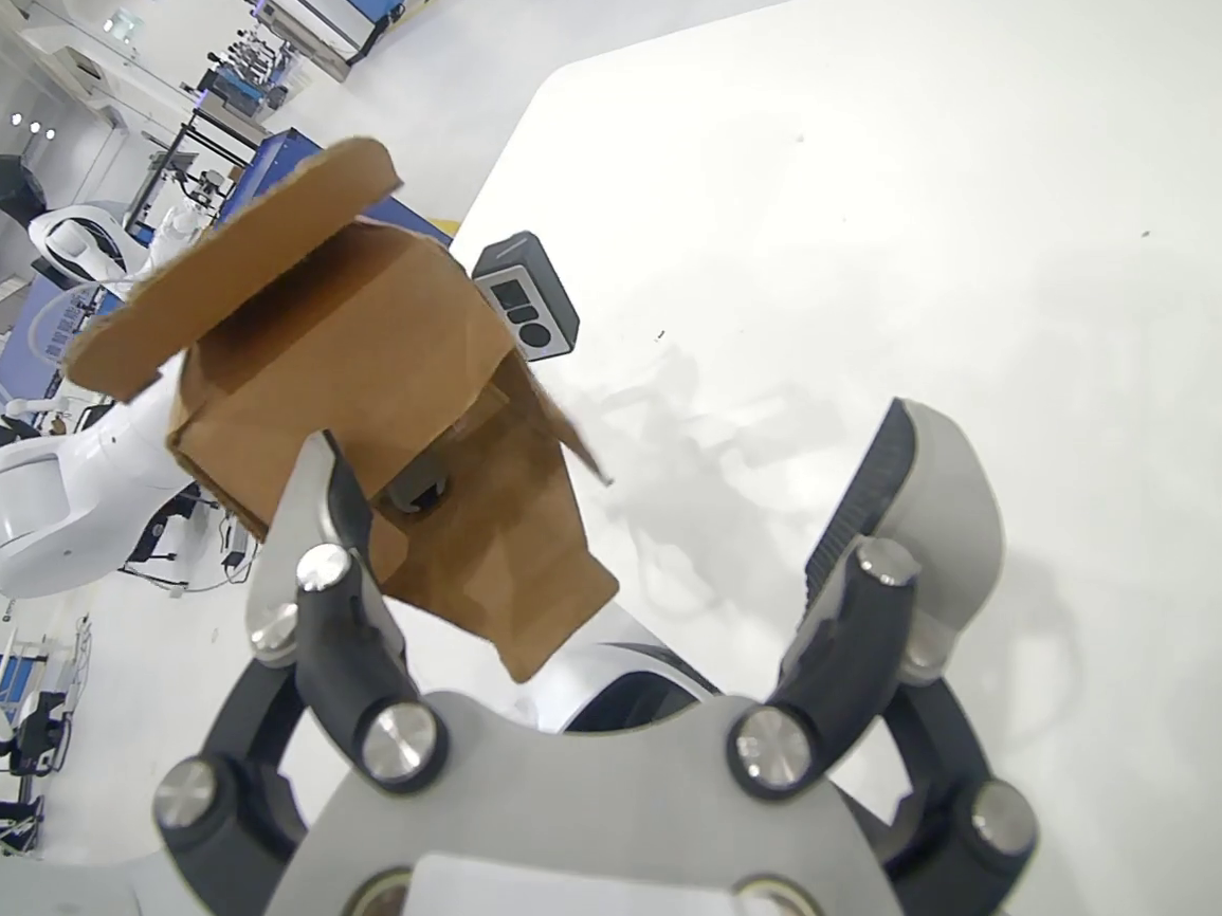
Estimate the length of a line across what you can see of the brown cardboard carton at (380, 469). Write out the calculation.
Real size ≈ 12.9 cm
Opposite edges: (209, 238), (532, 673)
Apparent size = √((532 − 209)² + (673 − 238)²) = 542 px
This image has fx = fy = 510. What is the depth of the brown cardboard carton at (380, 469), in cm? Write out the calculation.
Depth = focal length × real size ÷ apparent size = 510 × 12.9 ÷ 542 = 12.1 cm
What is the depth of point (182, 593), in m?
2.955
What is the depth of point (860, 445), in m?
0.313
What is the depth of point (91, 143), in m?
5.261
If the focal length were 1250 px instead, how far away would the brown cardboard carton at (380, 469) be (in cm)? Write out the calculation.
Depth = focal length × real size ÷ apparent size = 1250 × 12.9 ÷ 542 = 29.8 cm
